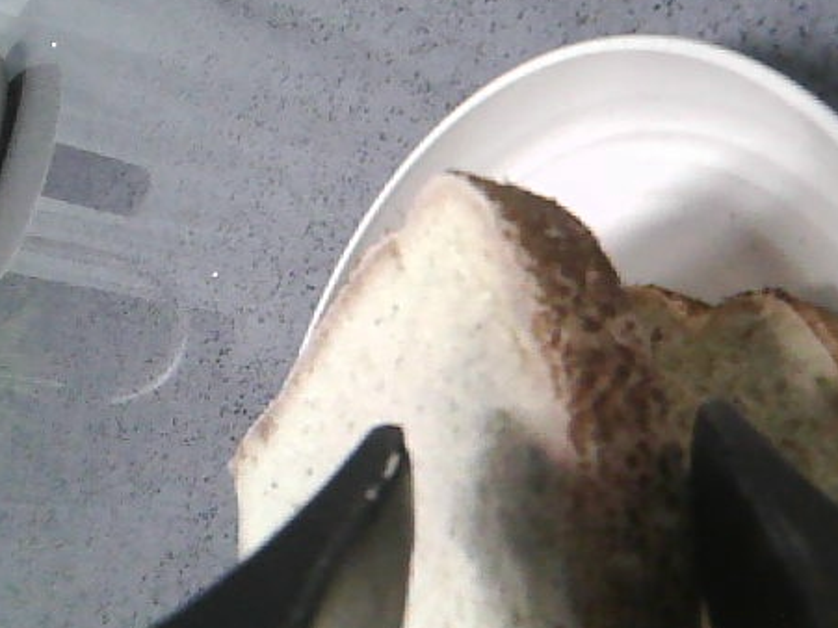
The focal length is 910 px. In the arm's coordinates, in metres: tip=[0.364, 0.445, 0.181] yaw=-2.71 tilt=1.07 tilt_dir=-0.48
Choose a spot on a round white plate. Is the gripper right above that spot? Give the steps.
Round white plate: at (718, 181)
Going straight down, the gripper lands at: (564, 484)
Error right in the picture ≈ -0.009 m, ignoring height (the point only appears right of the landing spot because of the viewpoint)
Error up in the picture ≈ 0.061 m
Picture right, in the arm's axes = (cos(yaw), sin(yaw)) = (cos(-2.71), sin(-2.71)) = (-0.908, -0.418)
Picture up, in the arm's axes = (-sin(yaw), cos(yaw)) = (0.418, -0.908)
Move = error right * picture right + error up * picture up = -0.009 * (-0.908, -0.418) + 0.061 * (0.418, -0.908) = (0.034, -0.052) m
Goal = tip + move = (0.364, 0.445) + (0.034, -0.052) = (0.398, 0.393) m
Distance to move = sqrt(0.034^2 + (-0.052)^2) = 0.062 m
Lined up (within 0.02 m)? 0.062 >= 0.02, so no
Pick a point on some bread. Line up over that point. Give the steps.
Bread: at (482, 333)
Going straight down, the gripper lands at: (564, 484)
Error right in the picture ≈ -0.020 m
Error up in the picture ≈ 0.024 m
Picture right, in the arm's axes = (cos(yaw), sin(yaw)) = (cos(-2.71), sin(-2.71)) = (-0.908, -0.418)
Picture up, in the arm's axes = (-sin(yaw), cos(yaw)) = (0.418, -0.908)
Move = error right * picture right + error up * picture up = -0.020 * (-0.908, -0.418) + 0.024 * (0.418, -0.908) = (0.028, -0.013) m
Goal = tip + move = (0.364, 0.445) + (0.028, -0.013) = (0.392, 0.432) m
Distance to move = sqrt(0.028^2 + (-0.013)^2) = 0.031 m
Lined up to begin with (within 0.02 m)? 0.031 >= 0.02, so no
